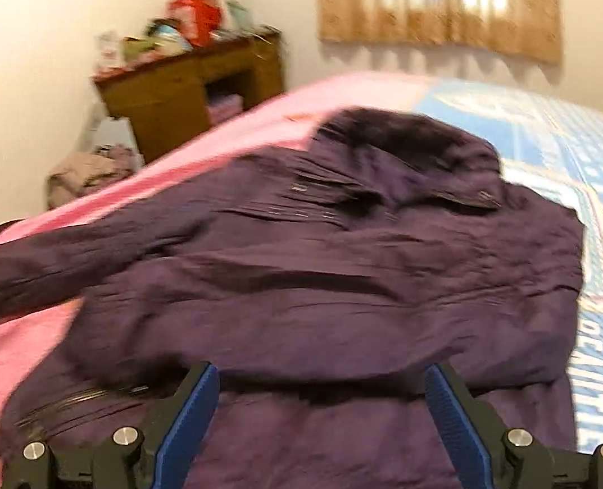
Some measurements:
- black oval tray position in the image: Not in view
- brown wooden cabinet position in the image: [182, 96]
- dark purple jacket (x, y): [317, 282]
- distance from camera to the spot at [589, 177]: 0.419 m
